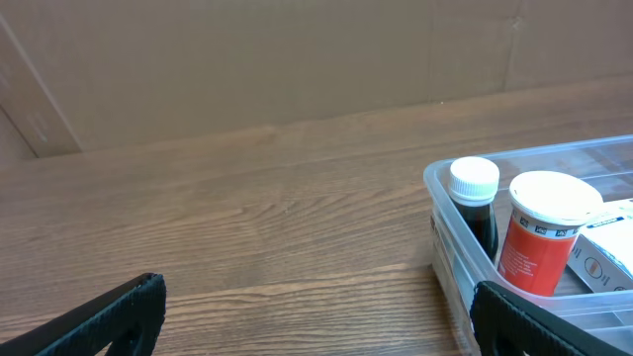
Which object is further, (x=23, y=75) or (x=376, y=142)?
(x=23, y=75)

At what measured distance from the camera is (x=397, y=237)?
0.32 meters

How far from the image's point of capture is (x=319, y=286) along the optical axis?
286 millimetres

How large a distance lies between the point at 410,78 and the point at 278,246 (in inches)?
15.97

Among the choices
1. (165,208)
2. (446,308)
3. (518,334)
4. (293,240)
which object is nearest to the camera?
(518,334)

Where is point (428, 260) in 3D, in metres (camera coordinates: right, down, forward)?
(0.102, 0.075, 0.295)

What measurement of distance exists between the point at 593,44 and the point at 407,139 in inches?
15.74

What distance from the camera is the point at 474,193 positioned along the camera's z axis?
201 millimetres

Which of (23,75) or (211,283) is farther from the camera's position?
(23,75)

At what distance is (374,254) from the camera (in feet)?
1.02

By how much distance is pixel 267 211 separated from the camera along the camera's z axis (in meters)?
0.39

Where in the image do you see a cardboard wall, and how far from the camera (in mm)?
[247, 59], 539 mm

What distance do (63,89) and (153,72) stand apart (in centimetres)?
16.2

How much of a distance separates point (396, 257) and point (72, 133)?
0.62 meters

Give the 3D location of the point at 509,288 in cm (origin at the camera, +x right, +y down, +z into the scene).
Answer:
(9.3, 5.3, 15.3)

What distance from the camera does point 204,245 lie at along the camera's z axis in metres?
0.35

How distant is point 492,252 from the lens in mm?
217

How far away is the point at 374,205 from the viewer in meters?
0.37
